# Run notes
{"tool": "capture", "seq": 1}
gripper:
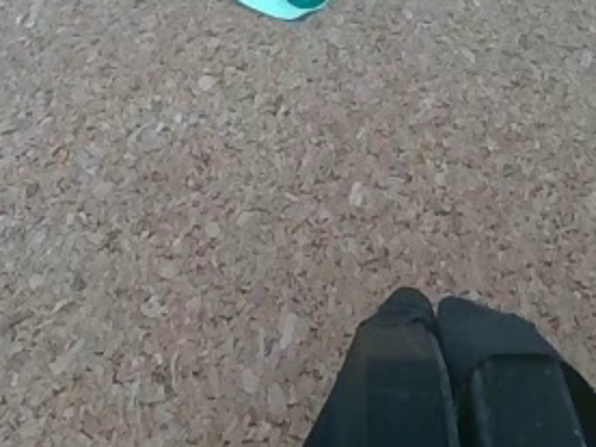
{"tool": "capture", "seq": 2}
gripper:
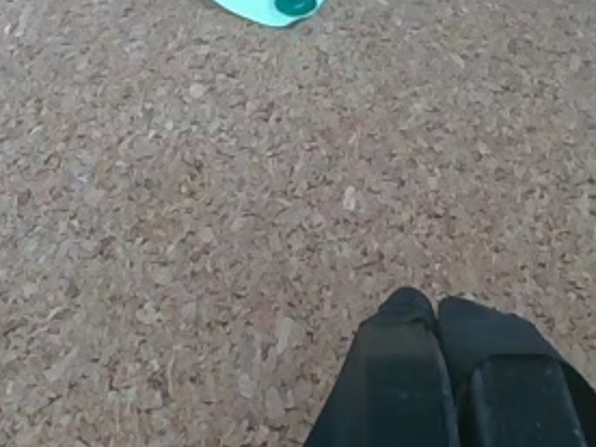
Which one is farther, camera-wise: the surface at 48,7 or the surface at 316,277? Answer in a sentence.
My answer is the surface at 48,7.
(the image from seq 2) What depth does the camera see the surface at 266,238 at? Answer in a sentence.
The depth is 122mm.
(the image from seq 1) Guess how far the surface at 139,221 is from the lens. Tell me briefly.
Depth: 126mm.
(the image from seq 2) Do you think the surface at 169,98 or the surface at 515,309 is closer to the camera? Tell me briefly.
the surface at 515,309
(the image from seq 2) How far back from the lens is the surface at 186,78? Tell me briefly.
148mm from the camera.
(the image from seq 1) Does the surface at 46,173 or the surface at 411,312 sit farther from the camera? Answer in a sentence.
I'd go with the surface at 46,173.
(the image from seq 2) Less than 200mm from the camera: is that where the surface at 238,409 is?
Yes.
